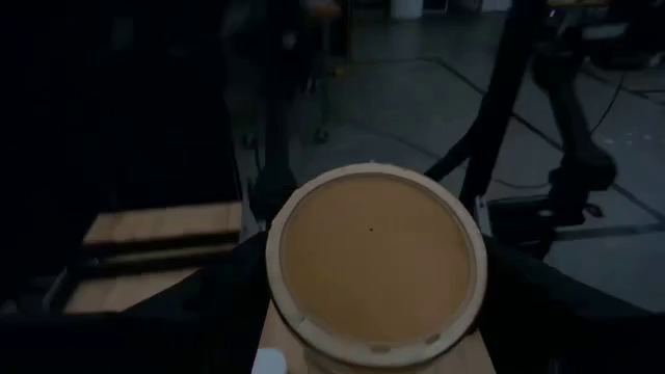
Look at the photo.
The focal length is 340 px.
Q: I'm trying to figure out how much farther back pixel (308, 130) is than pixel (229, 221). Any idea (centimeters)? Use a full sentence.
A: The distance from the camera to pixel (308, 130) minus the distance to pixel (229, 221) comes out to 211 cm.
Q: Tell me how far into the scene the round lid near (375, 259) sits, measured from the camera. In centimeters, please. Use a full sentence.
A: The round lid near (375, 259) lies at roughly 9 cm from the camera.
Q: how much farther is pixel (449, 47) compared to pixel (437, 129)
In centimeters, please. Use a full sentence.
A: From the camera, pixel (449, 47) is more distant than pixel (437, 129) by 148 cm.
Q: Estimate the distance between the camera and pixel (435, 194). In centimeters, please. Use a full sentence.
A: The camera sees pixel (435, 194) at a depth of 10 cm.
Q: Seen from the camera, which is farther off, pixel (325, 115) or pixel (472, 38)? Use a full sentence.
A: Between pixel (325, 115) and pixel (472, 38), the one lying at greater depth is pixel (472, 38).
